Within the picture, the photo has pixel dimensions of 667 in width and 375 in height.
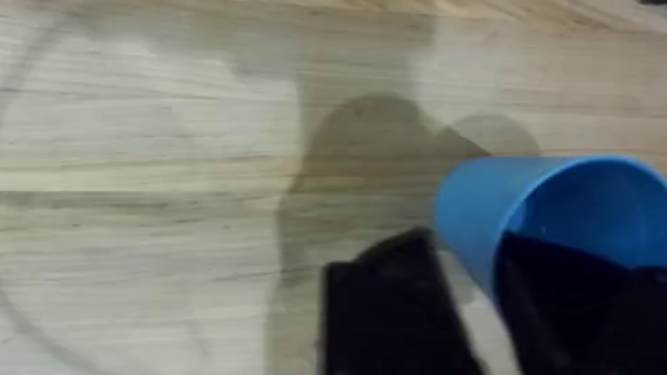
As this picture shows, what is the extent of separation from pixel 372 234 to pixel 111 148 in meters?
0.137

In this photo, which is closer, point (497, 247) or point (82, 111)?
point (497, 247)

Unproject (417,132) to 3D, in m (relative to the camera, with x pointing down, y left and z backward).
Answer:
(-0.029, -0.044, -0.266)

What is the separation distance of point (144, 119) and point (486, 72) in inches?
6.86

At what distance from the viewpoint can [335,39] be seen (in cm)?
25.3

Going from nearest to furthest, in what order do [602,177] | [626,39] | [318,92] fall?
[602,177], [318,92], [626,39]

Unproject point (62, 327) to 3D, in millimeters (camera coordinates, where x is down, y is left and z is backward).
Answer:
(70, 135, -252)

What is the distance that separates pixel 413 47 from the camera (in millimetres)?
259

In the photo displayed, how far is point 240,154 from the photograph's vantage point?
0.832 feet

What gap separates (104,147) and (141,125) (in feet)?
0.067

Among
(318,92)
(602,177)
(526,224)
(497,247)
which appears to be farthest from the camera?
(318,92)

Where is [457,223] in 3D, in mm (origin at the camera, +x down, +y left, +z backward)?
(15, -52, -210)

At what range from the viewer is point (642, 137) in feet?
0.937

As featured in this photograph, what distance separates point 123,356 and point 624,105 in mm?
303

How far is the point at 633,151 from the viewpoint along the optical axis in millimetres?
286

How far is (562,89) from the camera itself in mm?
274

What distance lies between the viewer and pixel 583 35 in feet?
0.891

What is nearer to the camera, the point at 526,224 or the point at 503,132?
the point at 526,224

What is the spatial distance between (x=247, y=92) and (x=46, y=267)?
0.130m

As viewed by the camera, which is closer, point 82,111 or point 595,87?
point 82,111

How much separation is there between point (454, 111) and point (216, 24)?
0.416 ft

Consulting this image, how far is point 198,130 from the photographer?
249mm

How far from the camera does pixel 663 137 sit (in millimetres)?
288
